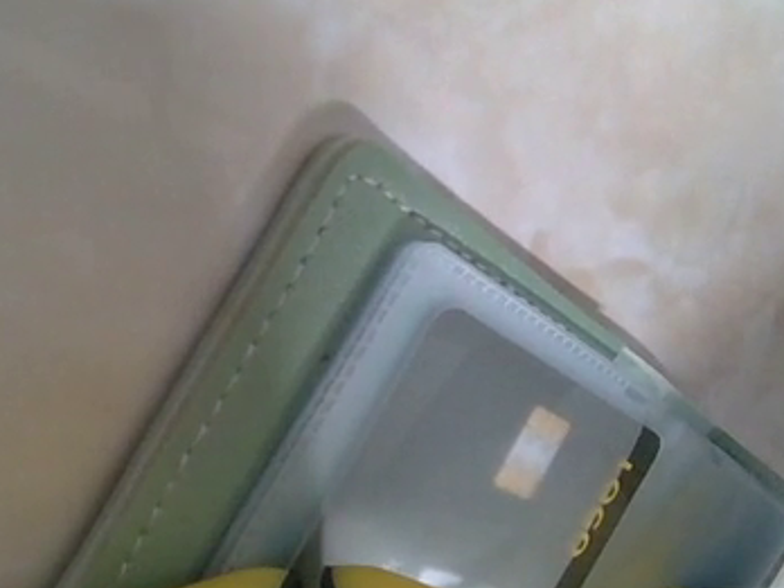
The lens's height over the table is 6.6 cm.
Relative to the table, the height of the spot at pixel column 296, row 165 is 0.0 cm.
